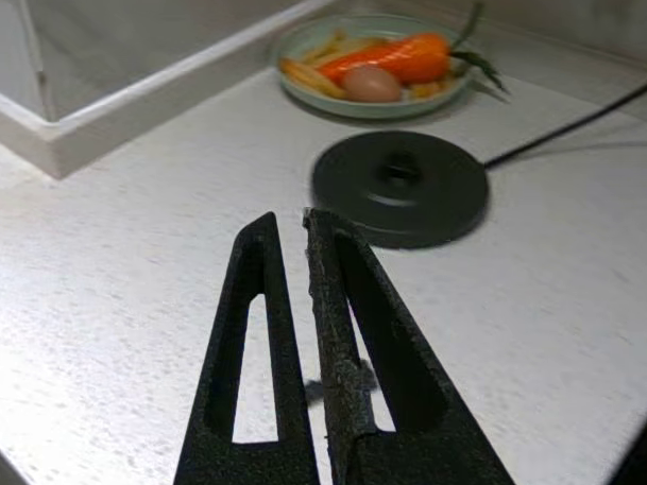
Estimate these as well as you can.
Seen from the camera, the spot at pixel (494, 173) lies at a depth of twenty-three inches.
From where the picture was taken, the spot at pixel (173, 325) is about eighteen inches away.
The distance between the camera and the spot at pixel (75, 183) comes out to twenty-two inches.
